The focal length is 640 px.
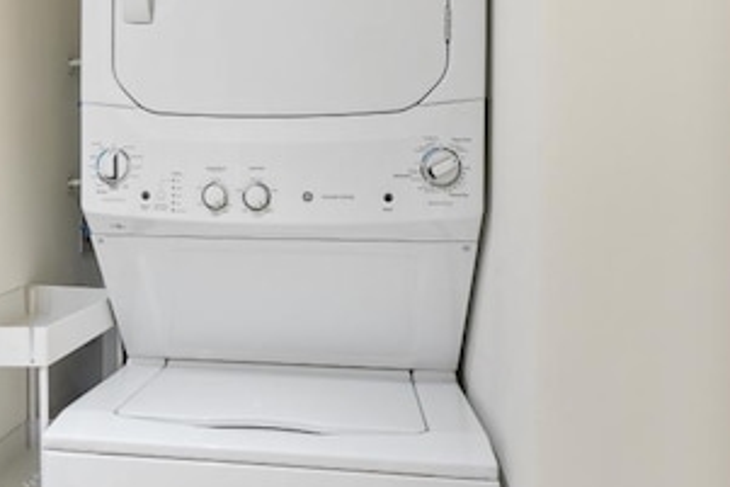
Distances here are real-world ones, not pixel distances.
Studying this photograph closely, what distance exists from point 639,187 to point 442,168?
46 cm

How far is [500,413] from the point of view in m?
1.18

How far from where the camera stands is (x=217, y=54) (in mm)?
1338

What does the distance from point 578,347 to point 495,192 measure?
45cm

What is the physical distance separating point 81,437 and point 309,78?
32.9 inches

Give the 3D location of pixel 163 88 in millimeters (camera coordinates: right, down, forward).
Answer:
(-447, -341, 1344)

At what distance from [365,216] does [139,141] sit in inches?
20.5

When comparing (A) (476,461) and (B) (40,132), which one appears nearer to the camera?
(A) (476,461)

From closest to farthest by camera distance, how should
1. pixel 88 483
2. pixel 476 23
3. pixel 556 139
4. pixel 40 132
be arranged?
pixel 556 139 → pixel 88 483 → pixel 476 23 → pixel 40 132

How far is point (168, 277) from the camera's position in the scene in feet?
4.79

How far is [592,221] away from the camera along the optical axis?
928mm

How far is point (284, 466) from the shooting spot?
1101 mm

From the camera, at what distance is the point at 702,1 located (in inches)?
36.3

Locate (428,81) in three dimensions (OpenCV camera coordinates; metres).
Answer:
(0.12, -0.33, 1.35)

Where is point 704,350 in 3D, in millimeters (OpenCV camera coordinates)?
(435, 139, 940)

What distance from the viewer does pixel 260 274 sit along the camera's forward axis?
1.47m

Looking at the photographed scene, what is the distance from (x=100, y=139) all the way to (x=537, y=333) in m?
0.98

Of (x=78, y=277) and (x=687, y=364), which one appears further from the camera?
(x=78, y=277)

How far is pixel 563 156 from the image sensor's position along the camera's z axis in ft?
3.04

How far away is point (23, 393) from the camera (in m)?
1.56

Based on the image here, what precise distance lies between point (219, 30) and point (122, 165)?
36 centimetres

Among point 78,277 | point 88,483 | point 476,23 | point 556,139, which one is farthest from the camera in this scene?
point 78,277

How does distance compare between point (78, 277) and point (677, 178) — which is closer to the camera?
point (677, 178)
